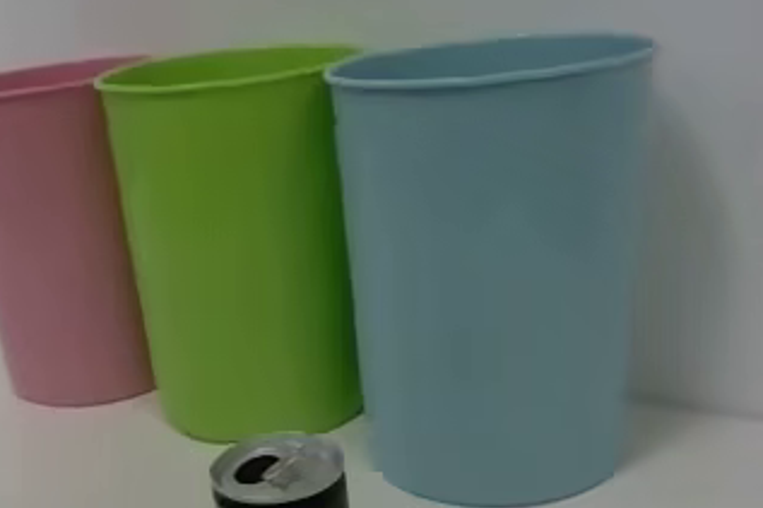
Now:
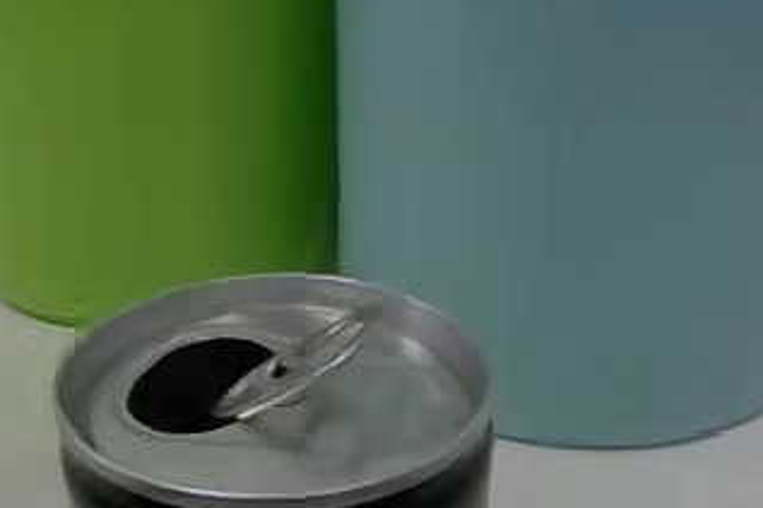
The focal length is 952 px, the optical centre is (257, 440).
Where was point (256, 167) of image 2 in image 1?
[316, 355]
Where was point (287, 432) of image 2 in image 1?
[281, 483]
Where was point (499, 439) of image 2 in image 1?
[440, 503]
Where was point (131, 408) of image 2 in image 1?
[234, 476]
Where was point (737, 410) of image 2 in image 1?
[570, 486]
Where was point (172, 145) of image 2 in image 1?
[268, 346]
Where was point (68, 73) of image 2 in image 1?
[214, 312]
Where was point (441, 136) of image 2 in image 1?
[394, 350]
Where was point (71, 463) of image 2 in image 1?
[215, 492]
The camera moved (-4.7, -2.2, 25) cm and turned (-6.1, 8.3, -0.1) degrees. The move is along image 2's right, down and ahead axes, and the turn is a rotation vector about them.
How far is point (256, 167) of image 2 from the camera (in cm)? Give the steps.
Match in image 1: (316, 355)
Lens distortion: small
Without the rotation = (316, 355) rotated by (6.1, -8.3, 0.1) degrees = (178, 251)
Parallax in y = 251 - 167 = 84 px
Pixels from centre = 251 - 440 = -189 px
Depth = (focal length · move down - pixels from centre · move ahead) / parallax = (952 · (-2.2) - (-189) · 25) / 84 = (-2094.4 - (-4725)) / 84 = 2630.6 / 84 = 31.3 cm
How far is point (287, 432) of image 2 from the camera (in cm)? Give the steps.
Match in image 1: (281, 483)
Lens distortion: small
Without the rotation = (281, 483) rotated by (6.1, -8.3, 0.1) degrees = (142, 381)
Parallax in x = 142 - 287 = -145 px
Pixels from centre = 142 - 257 = -115 px
Depth = (focal length · move right - pixels from centre · move ahead) / parallax = (952 · (-4.7) - (-115) · 25) / (-145) = (-4474.4 - (-2875)) / (-145) = -1599.4 / (-145) = 11.0 cm
